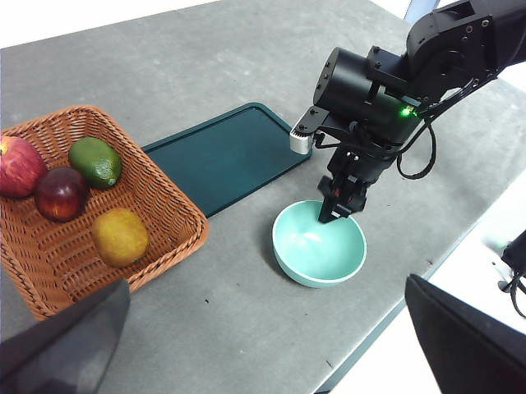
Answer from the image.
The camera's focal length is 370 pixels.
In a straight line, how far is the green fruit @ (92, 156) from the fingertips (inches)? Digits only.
17.0
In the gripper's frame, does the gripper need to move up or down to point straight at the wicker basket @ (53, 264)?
down
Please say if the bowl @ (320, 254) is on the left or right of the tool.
right
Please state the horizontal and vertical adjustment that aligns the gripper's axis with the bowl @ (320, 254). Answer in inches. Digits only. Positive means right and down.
[2.7, 7.1]
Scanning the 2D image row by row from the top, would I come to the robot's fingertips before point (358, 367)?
yes
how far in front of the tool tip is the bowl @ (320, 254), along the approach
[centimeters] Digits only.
34.4
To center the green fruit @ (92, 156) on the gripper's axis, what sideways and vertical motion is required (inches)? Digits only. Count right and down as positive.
[-9.0, 1.9]
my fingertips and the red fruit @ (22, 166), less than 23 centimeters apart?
no
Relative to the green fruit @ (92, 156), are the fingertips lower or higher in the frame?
lower
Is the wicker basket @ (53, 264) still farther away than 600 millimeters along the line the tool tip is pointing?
no
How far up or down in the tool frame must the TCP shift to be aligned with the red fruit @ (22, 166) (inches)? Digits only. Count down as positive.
2.0
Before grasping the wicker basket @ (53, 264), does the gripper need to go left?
yes
